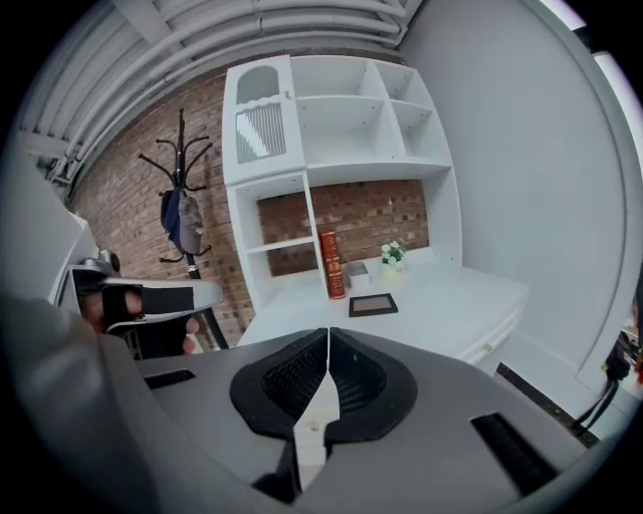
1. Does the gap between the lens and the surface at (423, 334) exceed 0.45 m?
No
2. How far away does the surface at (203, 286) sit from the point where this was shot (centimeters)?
11.8
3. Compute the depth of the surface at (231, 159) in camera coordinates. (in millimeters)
433
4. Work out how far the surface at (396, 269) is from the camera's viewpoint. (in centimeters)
66.6
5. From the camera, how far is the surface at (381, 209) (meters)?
0.844
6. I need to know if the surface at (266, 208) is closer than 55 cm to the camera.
No
